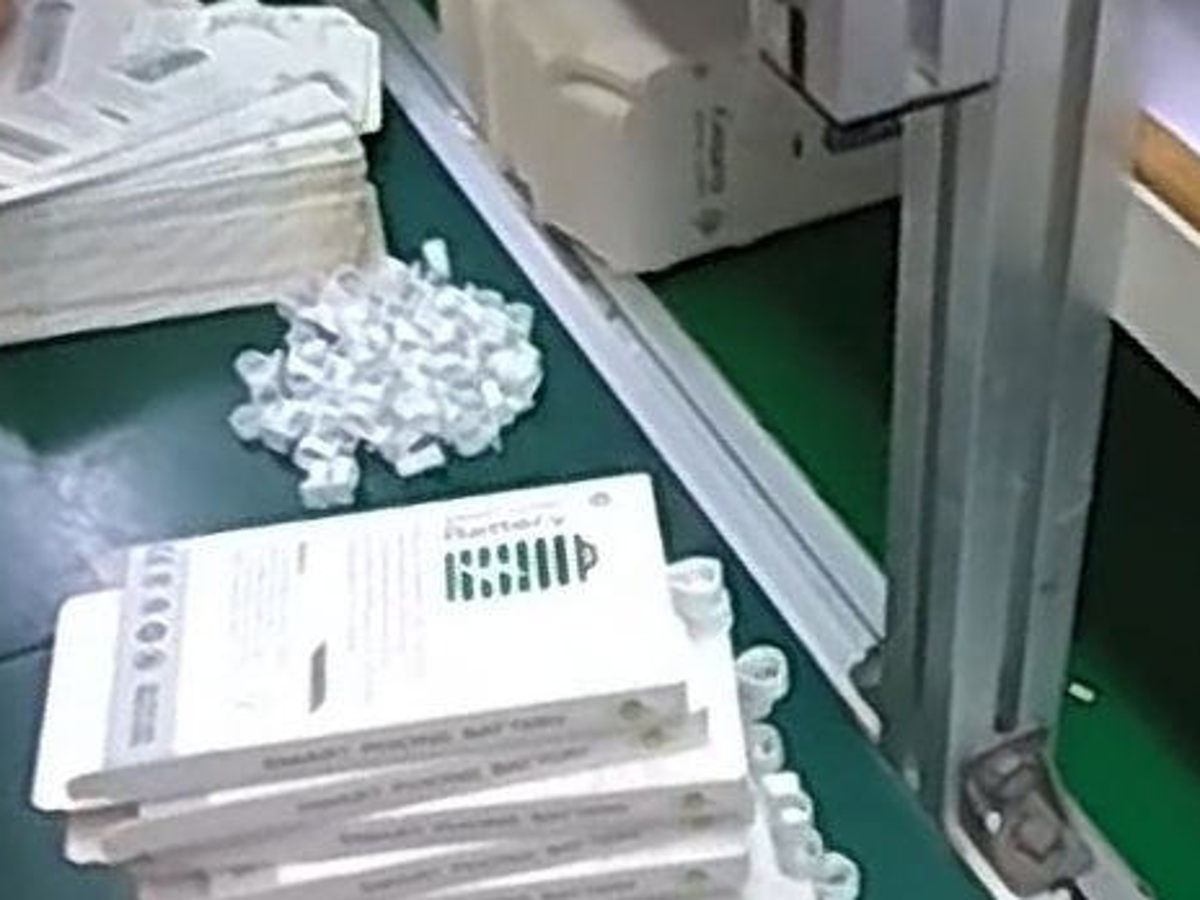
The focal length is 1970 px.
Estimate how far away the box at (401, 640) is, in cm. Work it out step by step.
Edges: (49, 688), (667, 593)
Real span ≈ 15.2 cm
Span in the image = sqrt((667 - 49)^2 + (688 - 593)^2) = 625 px
Distance from the camera = focal length * real span / span in the image = 1970 * 15.2 / 625 = 47.9 cm
